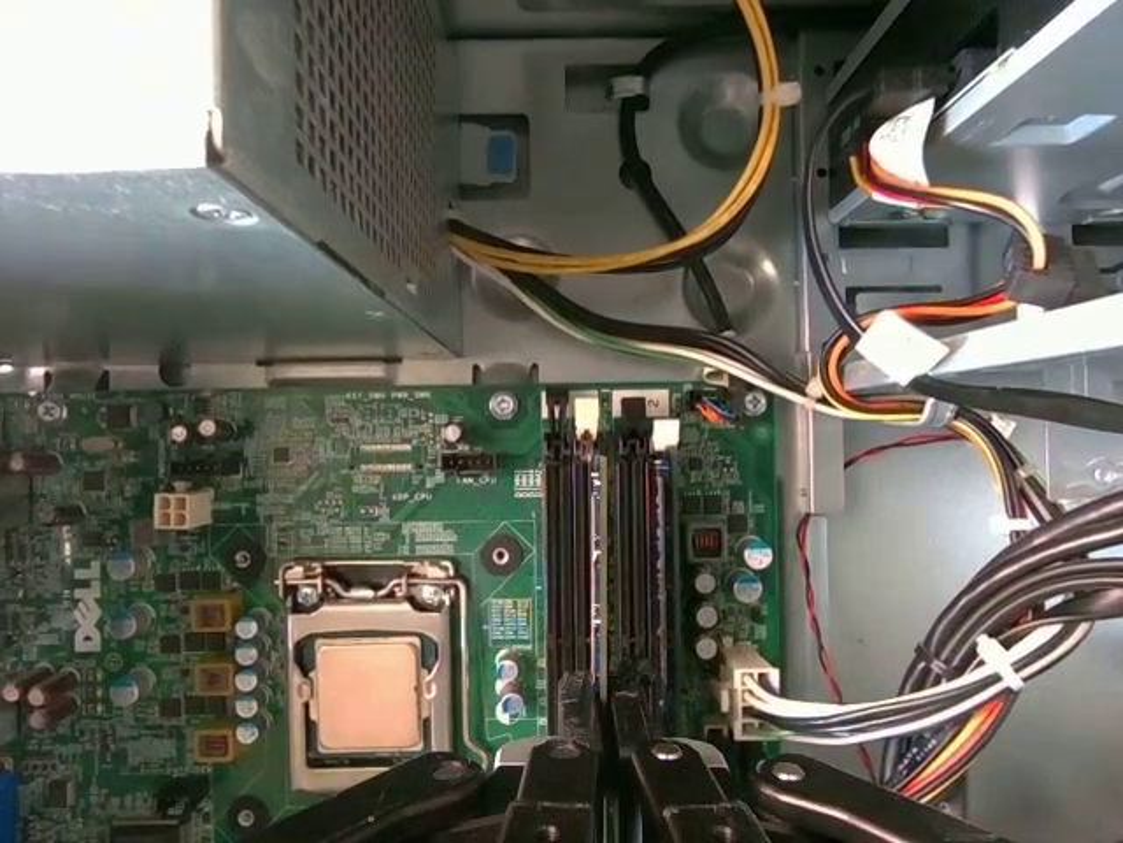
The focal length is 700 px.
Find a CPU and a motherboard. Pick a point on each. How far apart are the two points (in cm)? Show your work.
CPU: at (367, 694), depth ≈ 19.4 cm
Motherboard: at (104, 457), depth ≈ 20.1 cm
Difference across the image ≈ 10.3 cm
Depth difference = 20.1 − 19.4 = 0.7 cm
Distance = √(difference across the image² + depth difference²) = √(10.3² + 0.7²) = 10.3 cm
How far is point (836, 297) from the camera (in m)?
0.14
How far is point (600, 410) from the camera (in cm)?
18.7
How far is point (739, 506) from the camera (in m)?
0.20
